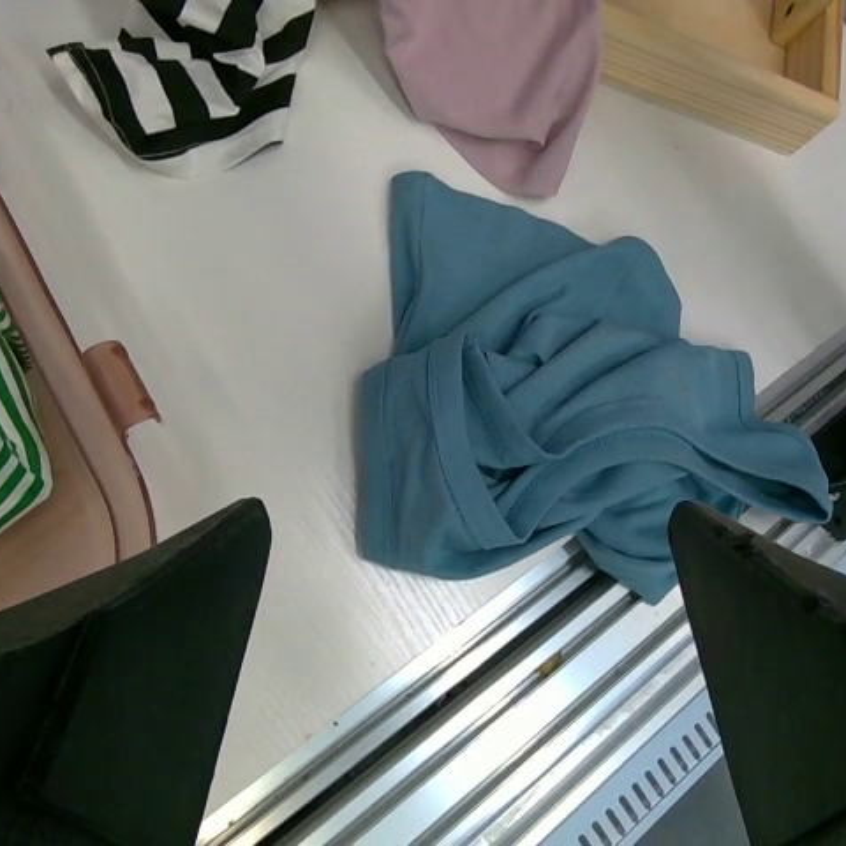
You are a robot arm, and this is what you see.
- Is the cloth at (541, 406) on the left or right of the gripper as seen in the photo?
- Right
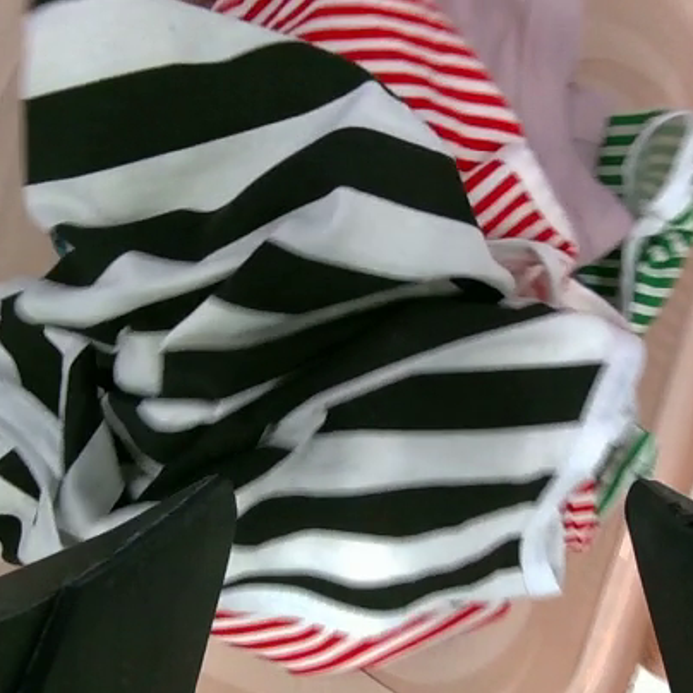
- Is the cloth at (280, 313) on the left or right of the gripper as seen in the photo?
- Left
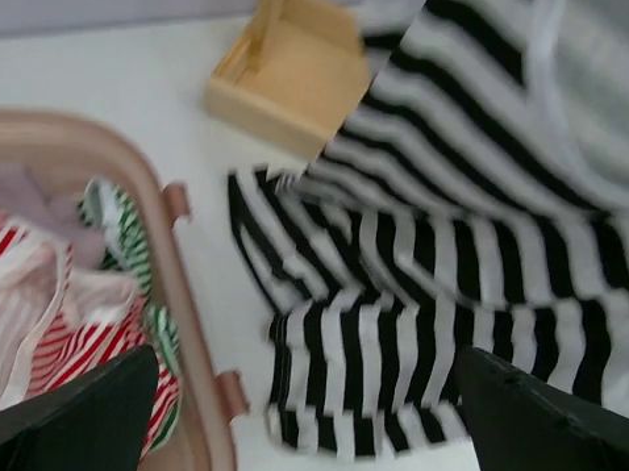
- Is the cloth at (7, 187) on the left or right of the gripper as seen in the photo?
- Left
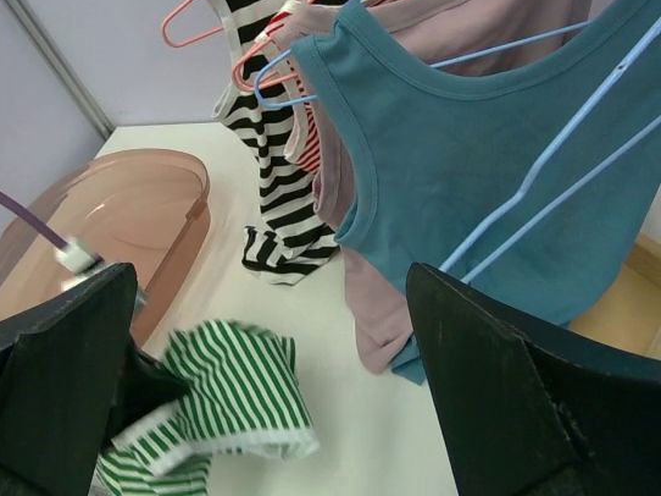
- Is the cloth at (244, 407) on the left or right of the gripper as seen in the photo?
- Left
